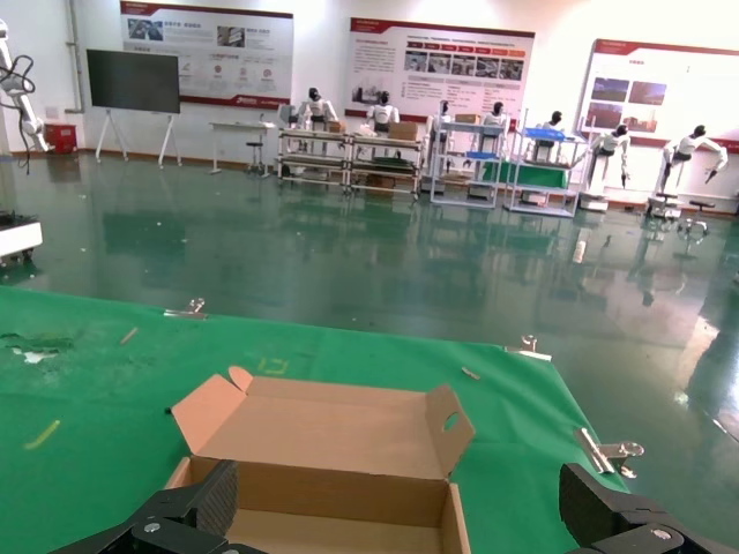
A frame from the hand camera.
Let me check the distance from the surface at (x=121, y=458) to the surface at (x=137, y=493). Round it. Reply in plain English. The estimated distance from the surface at (x=137, y=493) to the surface at (x=121, y=458) is 6 cm.
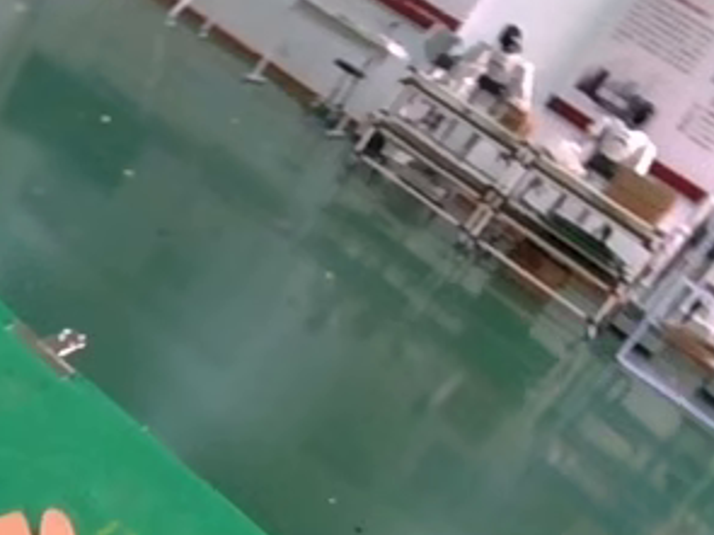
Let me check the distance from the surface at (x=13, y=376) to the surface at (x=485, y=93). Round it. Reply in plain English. The estimated distance from the surface at (x=485, y=93) to the surface at (x=13, y=376) is 547 cm.
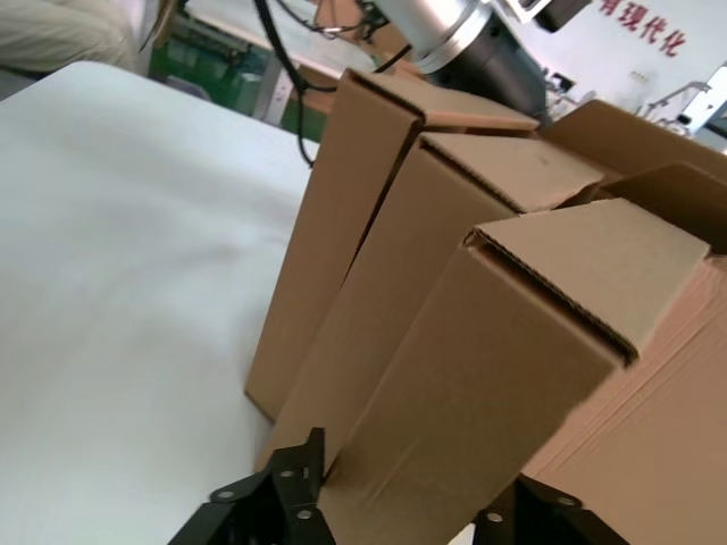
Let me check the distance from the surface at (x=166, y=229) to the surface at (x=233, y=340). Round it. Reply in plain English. The estimated distance from the surface at (x=233, y=340) to the surface at (x=166, y=229) is 14 cm.
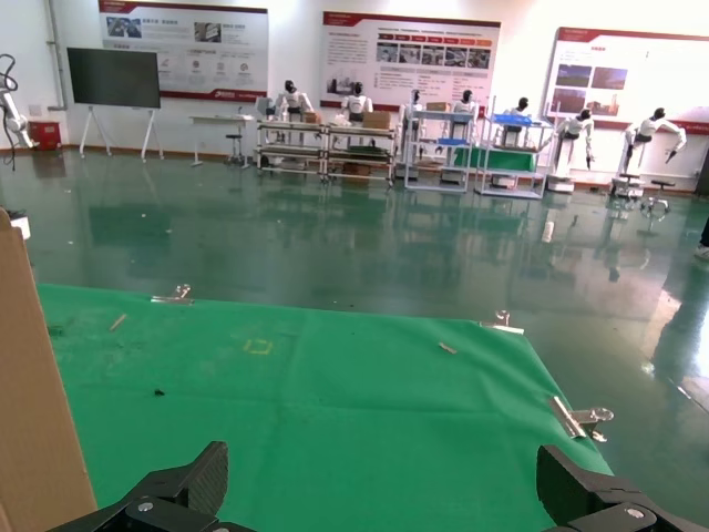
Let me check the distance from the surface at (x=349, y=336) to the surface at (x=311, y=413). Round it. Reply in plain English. The estimated distance from the surface at (x=311, y=413) to the surface at (x=349, y=336) is 20 cm.
